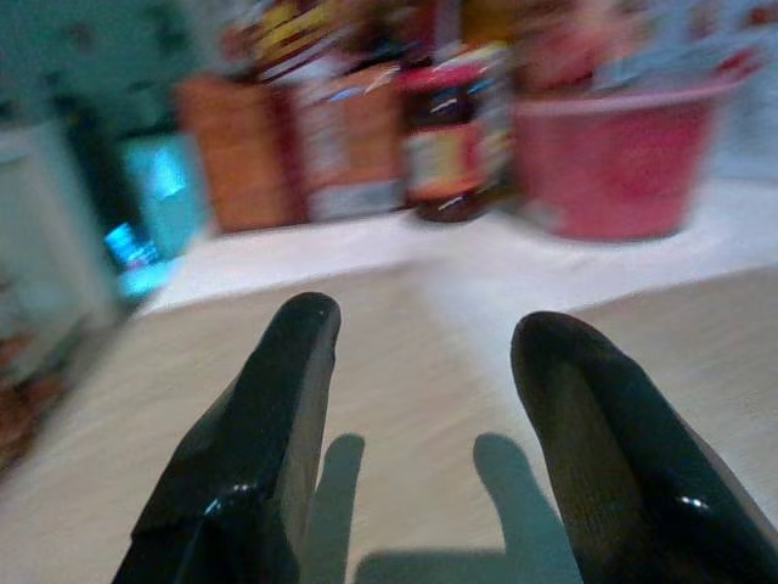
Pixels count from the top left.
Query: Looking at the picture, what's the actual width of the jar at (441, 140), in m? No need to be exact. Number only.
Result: 0.05
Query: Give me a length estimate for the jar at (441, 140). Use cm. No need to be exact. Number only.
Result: 11
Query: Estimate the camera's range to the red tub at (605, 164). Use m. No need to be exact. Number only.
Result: 0.27
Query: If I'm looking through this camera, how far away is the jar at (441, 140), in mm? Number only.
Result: 345
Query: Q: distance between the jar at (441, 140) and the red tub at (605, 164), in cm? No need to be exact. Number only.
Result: 12
